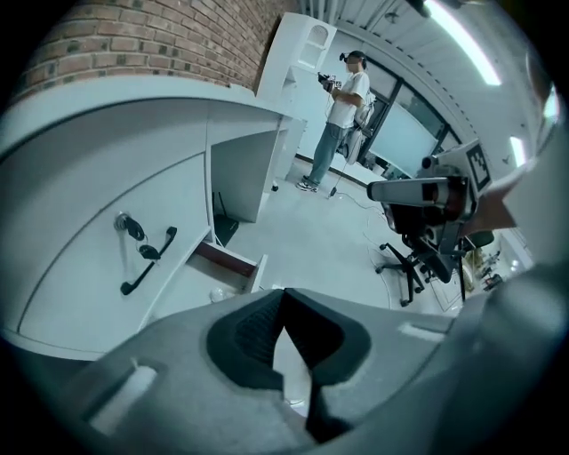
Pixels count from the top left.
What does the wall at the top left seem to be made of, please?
Brick, or a brick-look covering.

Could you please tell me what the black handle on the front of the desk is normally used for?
It is normally used for pulling a drawer or door open and pushing it closed.

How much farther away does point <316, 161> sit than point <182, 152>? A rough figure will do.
Approx. 4 feet.

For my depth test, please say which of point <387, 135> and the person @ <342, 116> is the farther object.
Point <387, 135>.

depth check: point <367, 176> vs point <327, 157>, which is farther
Point <367, 176>.

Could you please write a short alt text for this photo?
A fisheye view from a gripper beside a white desk with an open drawer, with someone standing in the background.

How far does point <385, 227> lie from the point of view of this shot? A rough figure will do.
Approx. 6 feet.

